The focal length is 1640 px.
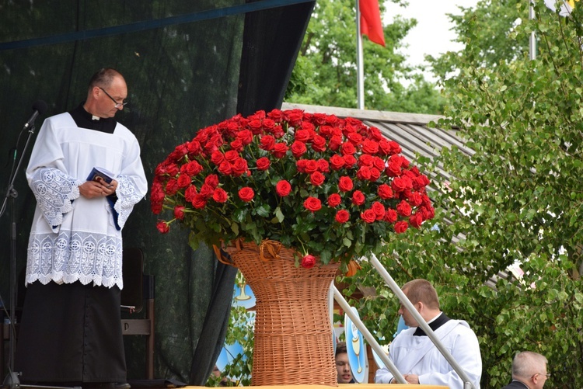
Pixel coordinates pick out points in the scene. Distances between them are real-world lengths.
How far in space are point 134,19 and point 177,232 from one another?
1.23 metres

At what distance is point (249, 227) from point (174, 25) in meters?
2.62

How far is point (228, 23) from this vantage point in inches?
365

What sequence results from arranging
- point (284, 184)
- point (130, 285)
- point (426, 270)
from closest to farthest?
point (284, 184)
point (130, 285)
point (426, 270)

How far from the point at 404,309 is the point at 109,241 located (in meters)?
3.49

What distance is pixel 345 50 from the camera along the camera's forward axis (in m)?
46.5

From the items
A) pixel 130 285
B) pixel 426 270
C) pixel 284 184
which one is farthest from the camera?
pixel 426 270

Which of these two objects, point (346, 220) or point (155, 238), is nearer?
point (346, 220)

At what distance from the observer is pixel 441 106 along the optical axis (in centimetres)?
4479

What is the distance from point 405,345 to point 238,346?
2987mm

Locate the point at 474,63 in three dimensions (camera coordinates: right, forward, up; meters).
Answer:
(1.47, 13.15, 1.05)

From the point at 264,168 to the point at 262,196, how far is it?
22cm

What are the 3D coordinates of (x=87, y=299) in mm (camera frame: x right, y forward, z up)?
(-898, 7233, -462)

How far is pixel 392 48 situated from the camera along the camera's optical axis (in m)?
46.3

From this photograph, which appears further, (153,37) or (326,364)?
(153,37)

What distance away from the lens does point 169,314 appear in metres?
8.88

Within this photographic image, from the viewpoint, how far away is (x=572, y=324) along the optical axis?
12.0 meters

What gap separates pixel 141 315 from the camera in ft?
29.2

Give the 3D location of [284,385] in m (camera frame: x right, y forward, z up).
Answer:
(-0.03, 7.09, -0.83)

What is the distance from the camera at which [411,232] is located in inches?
499

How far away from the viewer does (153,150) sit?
9086mm

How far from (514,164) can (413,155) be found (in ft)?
15.5

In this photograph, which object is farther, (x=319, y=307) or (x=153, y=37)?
(x=153, y=37)
